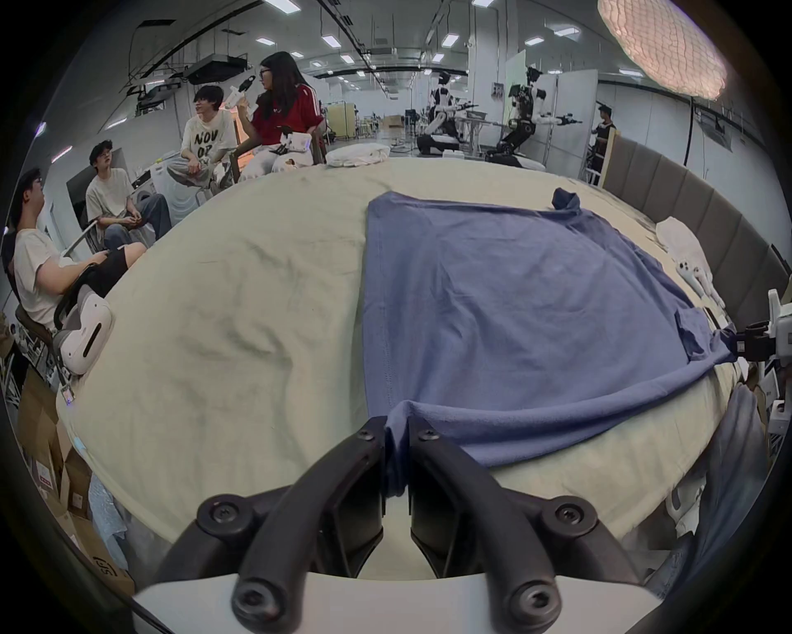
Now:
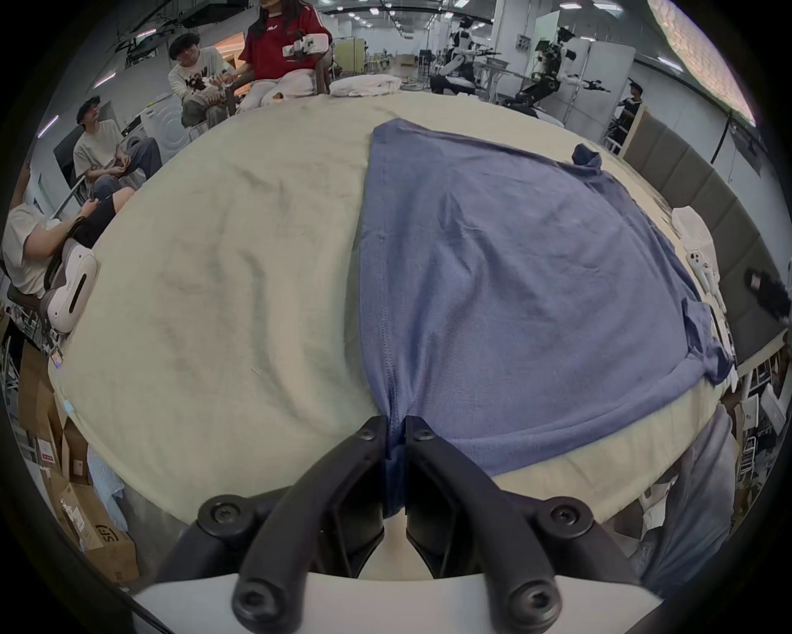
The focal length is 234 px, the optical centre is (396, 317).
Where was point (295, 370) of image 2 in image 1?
[311, 429]
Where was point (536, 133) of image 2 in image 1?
[517, 187]
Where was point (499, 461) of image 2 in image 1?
hidden
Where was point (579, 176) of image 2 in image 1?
[560, 220]
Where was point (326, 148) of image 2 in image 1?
[327, 224]
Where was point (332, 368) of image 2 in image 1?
[342, 427]
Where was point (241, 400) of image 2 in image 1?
[261, 455]
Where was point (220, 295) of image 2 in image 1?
[239, 362]
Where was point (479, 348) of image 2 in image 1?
[471, 402]
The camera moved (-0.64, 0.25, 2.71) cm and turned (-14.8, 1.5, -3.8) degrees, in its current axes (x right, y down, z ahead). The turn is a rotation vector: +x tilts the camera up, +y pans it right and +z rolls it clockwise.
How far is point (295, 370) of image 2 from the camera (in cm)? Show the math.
In image 1: (311, 429)
Lens distortion: too large to triangulate
Depth ≈ 13.9 cm
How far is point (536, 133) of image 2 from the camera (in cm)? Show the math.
In image 1: (517, 187)
Lens distortion: too large to triangulate
Depth ≈ 44.9 cm
